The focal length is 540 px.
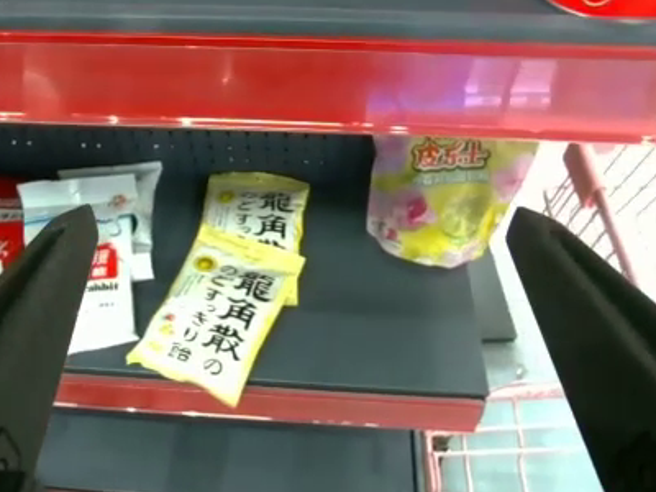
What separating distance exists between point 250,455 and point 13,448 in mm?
882

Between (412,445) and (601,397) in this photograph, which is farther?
(412,445)

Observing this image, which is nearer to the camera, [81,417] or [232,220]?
[232,220]

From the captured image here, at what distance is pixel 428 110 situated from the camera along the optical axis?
0.810 ft

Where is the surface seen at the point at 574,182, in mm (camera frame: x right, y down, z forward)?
(222, -57, 521)

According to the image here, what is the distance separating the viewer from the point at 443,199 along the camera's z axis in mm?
623

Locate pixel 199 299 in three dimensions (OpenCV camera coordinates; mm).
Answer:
(-145, 61, 595)

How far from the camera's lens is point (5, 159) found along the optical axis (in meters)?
0.70

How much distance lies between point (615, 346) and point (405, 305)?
564mm

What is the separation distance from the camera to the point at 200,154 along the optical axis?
0.70 meters

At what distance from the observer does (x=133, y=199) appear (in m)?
0.64

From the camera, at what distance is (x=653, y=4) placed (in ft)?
0.76

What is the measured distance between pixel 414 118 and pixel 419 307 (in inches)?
16.89

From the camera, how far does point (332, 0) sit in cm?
24.5

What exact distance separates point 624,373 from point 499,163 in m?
0.54

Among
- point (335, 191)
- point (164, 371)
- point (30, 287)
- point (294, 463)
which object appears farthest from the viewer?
point (294, 463)

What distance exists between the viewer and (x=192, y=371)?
1.801ft

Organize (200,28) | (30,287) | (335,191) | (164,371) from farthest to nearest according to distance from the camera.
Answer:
(335,191)
(164,371)
(200,28)
(30,287)

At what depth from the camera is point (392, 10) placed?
240 millimetres

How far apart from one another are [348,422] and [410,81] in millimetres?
464

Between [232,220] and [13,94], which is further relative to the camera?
[232,220]

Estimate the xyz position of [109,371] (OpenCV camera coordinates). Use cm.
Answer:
(-23.7, 13.7, 56.2)
